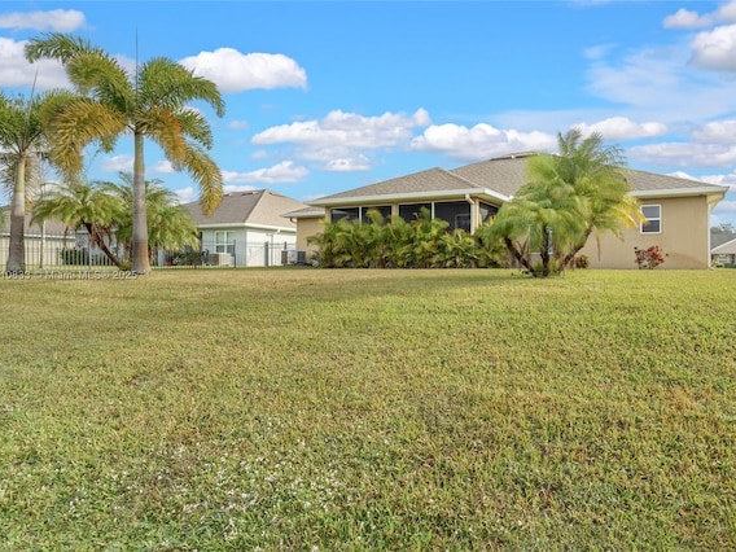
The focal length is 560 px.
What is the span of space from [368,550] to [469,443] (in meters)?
1.14

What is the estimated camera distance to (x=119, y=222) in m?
19.7

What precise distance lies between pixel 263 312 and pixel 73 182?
1055cm

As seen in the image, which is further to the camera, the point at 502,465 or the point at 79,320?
the point at 79,320

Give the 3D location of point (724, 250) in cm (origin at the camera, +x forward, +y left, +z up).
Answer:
(5607, -3622, 256)

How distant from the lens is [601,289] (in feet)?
26.9

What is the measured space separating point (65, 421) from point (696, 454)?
4.94 metres

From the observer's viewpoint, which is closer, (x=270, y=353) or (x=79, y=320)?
(x=270, y=353)

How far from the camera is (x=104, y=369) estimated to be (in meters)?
6.10

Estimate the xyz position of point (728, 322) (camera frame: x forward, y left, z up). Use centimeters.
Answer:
(581, -379, -48)

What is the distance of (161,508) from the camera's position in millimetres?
3684

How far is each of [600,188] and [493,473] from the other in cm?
916

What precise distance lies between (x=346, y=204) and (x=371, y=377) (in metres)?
17.7

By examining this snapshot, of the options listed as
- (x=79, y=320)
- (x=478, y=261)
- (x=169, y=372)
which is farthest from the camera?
(x=478, y=261)

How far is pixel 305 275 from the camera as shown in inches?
578

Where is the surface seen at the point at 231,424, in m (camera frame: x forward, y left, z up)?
(4.59, 1.10, -1.20)

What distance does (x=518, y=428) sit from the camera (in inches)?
160

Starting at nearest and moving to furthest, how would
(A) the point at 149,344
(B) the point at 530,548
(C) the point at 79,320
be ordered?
(B) the point at 530,548
(A) the point at 149,344
(C) the point at 79,320

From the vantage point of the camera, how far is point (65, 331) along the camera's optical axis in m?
8.11

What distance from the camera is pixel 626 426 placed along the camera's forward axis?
398 centimetres

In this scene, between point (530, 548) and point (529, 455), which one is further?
point (529, 455)

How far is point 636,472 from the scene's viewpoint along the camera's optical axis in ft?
11.5

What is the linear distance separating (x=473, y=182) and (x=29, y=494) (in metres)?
19.5
